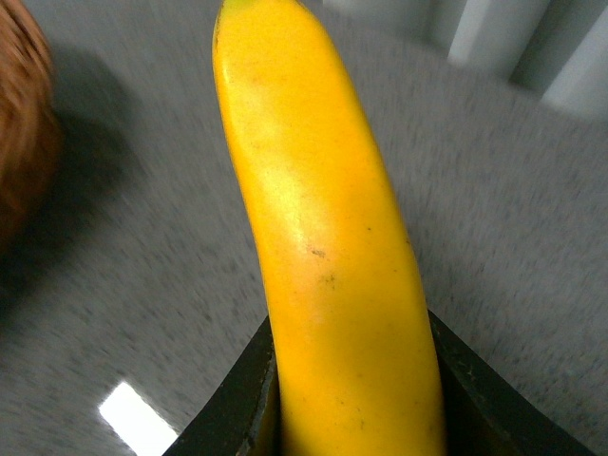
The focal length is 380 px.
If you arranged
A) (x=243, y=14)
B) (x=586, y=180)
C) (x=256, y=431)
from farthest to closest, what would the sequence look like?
1. (x=586, y=180)
2. (x=243, y=14)
3. (x=256, y=431)

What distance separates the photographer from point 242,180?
0.269ft

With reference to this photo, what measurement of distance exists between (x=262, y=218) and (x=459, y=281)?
0.558 ft

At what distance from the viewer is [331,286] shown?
0.224ft

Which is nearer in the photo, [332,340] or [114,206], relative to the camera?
[332,340]

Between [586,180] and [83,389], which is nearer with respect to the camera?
[83,389]

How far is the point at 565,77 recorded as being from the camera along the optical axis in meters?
0.25

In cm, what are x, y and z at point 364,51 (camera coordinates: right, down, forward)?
(4.7, -14.3, 29.8)

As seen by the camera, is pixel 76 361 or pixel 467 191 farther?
pixel 467 191

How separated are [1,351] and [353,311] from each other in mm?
229

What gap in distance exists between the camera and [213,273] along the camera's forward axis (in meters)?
0.22

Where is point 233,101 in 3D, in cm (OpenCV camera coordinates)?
(-1.6, -2.9, 8.3)

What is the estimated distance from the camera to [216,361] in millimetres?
198

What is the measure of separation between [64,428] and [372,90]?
0.28 meters

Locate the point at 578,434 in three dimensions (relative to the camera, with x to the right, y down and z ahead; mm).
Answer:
(129, 95, 177)

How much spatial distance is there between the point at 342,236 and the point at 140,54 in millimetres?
315

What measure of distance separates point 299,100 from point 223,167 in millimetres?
184

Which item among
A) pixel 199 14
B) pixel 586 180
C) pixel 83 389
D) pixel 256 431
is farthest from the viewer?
pixel 199 14

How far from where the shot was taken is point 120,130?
27.3 centimetres

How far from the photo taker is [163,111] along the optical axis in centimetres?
27.9

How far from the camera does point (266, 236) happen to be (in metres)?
0.08

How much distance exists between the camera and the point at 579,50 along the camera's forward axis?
23.9cm

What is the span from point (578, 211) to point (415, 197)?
98 mm
